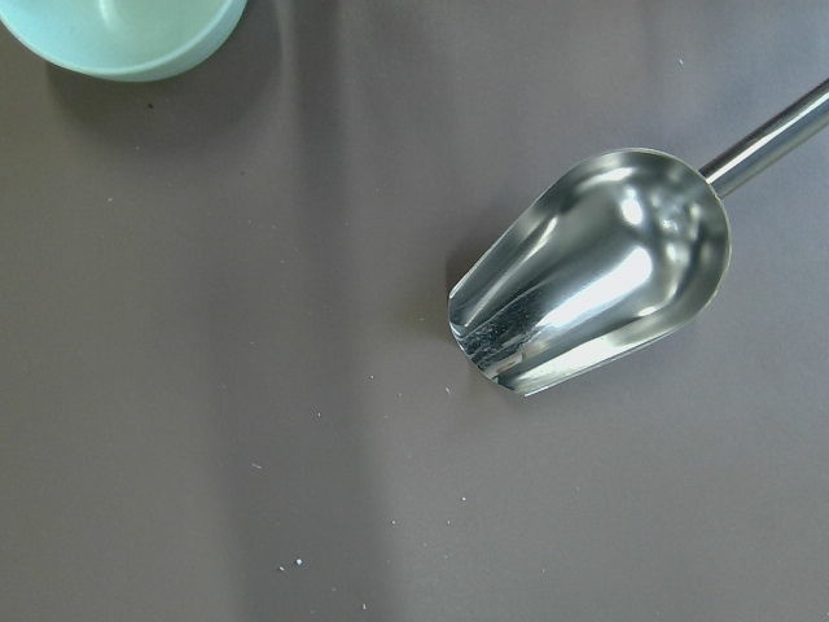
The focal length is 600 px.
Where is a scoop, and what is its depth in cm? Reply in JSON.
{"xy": [617, 255], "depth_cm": 31.1}
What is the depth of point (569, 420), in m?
0.34
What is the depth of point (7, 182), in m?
0.34
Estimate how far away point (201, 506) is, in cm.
34.7
